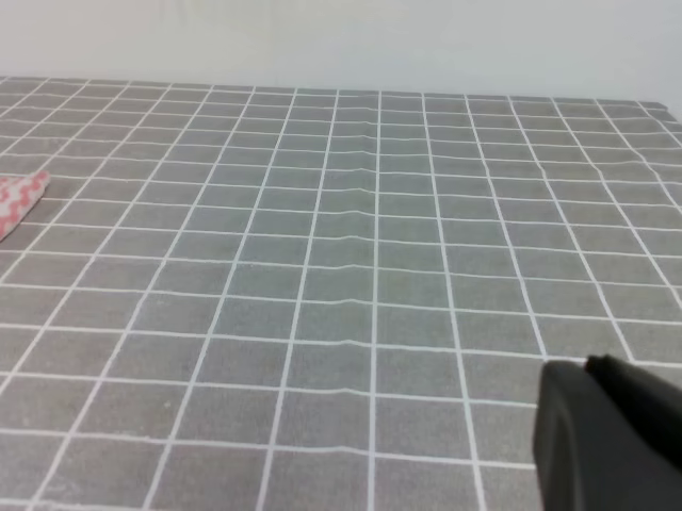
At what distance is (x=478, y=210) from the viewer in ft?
1.732

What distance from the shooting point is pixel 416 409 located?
1.116 ft

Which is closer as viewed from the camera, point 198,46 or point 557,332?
point 557,332

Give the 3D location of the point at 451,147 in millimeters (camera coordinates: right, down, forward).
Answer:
(119, -124, 636)

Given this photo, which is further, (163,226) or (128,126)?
(128,126)

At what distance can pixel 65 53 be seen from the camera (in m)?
0.788

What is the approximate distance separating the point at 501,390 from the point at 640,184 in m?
0.316

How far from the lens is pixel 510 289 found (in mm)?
435

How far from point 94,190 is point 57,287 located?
0.483 feet

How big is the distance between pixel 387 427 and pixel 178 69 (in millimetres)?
600

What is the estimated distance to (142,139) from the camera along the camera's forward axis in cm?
64.2

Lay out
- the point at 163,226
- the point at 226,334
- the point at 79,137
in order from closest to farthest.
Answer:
1. the point at 226,334
2. the point at 163,226
3. the point at 79,137

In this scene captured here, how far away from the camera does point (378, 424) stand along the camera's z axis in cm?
33.1

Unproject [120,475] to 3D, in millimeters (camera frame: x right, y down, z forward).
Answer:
(-96, 92, 300)

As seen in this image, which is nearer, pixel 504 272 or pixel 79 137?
pixel 504 272

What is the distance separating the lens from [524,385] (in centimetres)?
35.7

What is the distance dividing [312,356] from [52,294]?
0.178m

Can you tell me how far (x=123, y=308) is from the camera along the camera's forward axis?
0.408 metres

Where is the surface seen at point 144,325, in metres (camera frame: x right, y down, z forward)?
(-0.112, 0.031, 0.395)

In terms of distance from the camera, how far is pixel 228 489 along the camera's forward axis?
0.970ft

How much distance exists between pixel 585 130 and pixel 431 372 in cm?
42.8

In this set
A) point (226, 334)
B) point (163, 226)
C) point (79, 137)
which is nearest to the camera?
point (226, 334)

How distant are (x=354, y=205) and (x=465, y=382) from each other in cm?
21.6
